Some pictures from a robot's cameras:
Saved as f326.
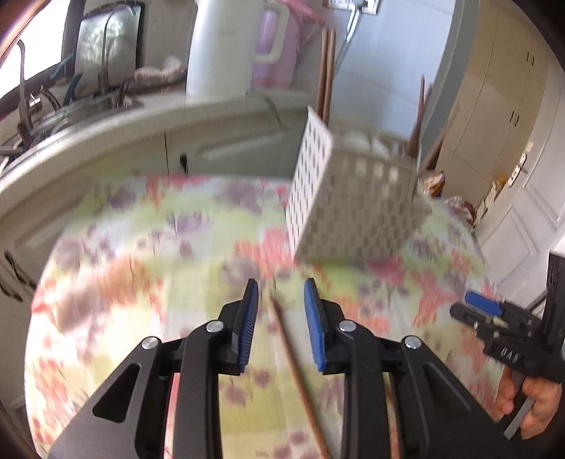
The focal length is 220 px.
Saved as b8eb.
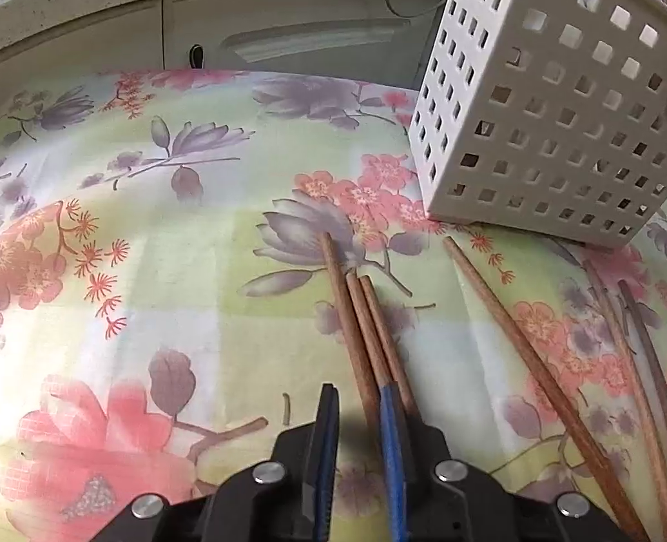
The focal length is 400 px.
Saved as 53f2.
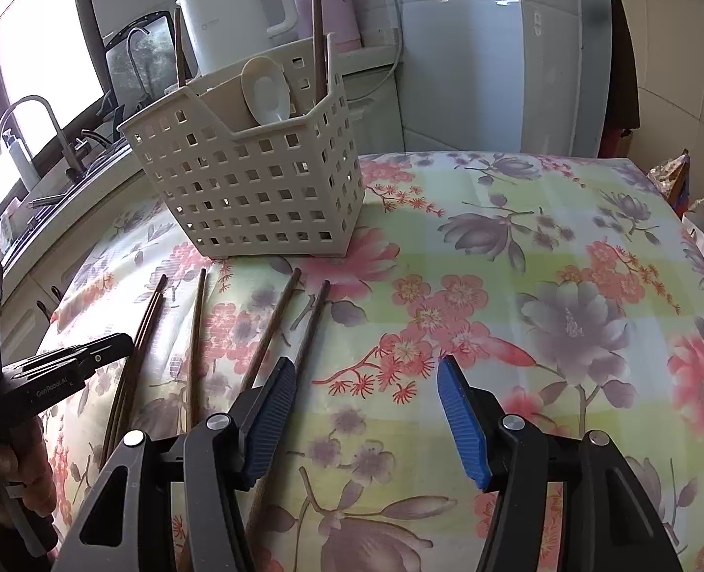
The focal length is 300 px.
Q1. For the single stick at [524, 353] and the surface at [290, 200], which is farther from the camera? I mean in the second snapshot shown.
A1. surface at [290, 200]

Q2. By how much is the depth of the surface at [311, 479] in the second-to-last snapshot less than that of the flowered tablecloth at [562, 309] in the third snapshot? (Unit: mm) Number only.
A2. 81

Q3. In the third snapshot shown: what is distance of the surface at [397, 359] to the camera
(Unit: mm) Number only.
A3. 160

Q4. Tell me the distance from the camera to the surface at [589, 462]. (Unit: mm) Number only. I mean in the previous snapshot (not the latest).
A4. 124

